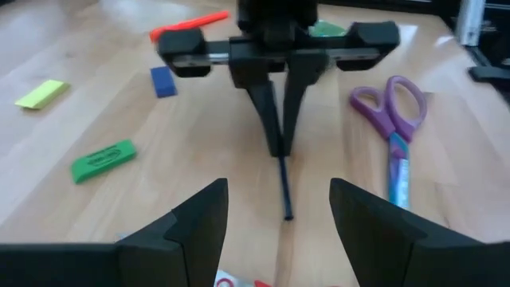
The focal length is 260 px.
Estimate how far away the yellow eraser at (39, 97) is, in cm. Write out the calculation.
Actual size ~ 4.5 cm
Edge pixels: (24, 108), (63, 81)
Size in the image = sqrt((63 - 24)**2 + (108 - 81)**2) = 47 px
Depth = focal length * actual size / size in the image = 260 * 4.5 / 47 = 24.9 cm
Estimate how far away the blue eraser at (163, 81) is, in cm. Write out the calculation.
Actual size ~ 2.2 cm
Edge pixels: (153, 84), (173, 79)
Size in the image = sqrt((173 - 153)**2 + (84 - 79)**2) = 21 px
Depth = focal length * actual size / size in the image = 260 * 2.2 / 21 = 27.2 cm
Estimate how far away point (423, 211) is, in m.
0.190
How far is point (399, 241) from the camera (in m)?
0.063
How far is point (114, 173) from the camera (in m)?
0.204
